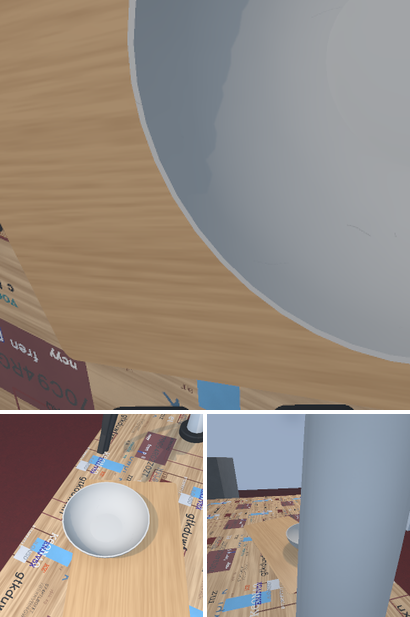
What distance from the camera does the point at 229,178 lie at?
0.992 feet

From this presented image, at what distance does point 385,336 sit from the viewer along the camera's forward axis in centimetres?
26.9

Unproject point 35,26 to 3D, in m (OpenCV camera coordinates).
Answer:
(-0.087, -0.092, 0.385)

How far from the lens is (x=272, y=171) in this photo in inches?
11.94

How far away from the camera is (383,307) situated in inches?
10.96

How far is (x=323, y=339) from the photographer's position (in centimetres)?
36.4

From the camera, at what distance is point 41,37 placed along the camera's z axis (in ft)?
1.27

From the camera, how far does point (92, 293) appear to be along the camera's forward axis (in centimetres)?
47.5

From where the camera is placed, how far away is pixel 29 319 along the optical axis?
54.4 centimetres

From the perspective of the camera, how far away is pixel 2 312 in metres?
0.56
